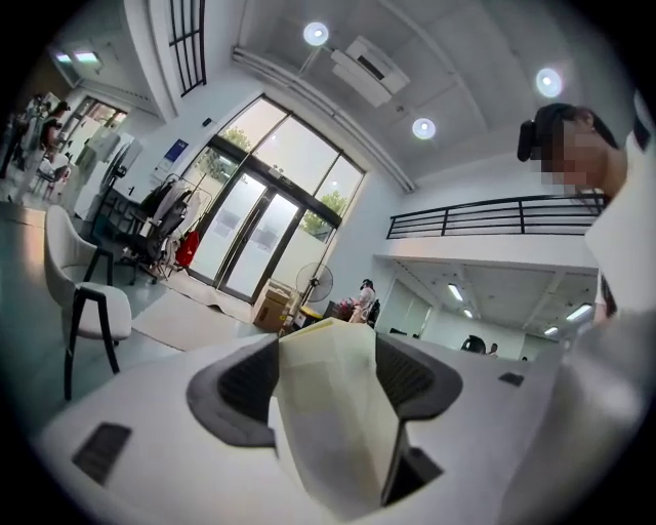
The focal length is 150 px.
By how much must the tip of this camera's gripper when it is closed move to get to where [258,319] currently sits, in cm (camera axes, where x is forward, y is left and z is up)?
(210.6, 110.7, -87.9)

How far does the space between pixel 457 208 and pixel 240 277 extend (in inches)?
184.51

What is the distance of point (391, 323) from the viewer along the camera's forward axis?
14.641 feet

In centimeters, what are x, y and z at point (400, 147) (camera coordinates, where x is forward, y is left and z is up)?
(368.0, -209.5, 332.1)

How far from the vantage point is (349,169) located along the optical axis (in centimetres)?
386.7

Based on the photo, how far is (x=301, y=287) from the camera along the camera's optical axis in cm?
301.8

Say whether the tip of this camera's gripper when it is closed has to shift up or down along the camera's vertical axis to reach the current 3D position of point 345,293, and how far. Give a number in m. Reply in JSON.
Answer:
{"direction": "down", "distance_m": 0.741}

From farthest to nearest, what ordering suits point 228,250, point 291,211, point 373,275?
1. point 373,275
2. point 291,211
3. point 228,250

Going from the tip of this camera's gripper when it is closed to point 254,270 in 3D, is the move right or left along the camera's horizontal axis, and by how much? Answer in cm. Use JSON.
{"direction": "left", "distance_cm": 150.0}

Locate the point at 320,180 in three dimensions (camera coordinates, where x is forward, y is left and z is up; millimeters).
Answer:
(3470, 203, 1914)

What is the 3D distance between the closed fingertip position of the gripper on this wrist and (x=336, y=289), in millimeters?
3418

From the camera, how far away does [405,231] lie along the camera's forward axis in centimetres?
360.9

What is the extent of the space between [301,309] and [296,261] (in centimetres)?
112.8

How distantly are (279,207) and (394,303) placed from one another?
4.149 meters

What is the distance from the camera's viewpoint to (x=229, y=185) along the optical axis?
2527 millimetres

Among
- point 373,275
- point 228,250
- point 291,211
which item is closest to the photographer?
point 228,250

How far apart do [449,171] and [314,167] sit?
3402 mm

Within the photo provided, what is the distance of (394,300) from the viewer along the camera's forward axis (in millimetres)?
4452

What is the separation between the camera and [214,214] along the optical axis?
8.107 feet

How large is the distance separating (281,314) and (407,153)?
5.294 meters

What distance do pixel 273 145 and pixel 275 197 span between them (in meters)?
1.261

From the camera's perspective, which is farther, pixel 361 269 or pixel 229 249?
pixel 361 269

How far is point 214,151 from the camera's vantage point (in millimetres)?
2299

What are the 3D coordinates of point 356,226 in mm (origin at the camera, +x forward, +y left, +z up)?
(3675, -670, 836)

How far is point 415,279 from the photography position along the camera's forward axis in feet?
15.075

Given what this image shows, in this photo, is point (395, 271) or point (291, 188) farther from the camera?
point (395, 271)
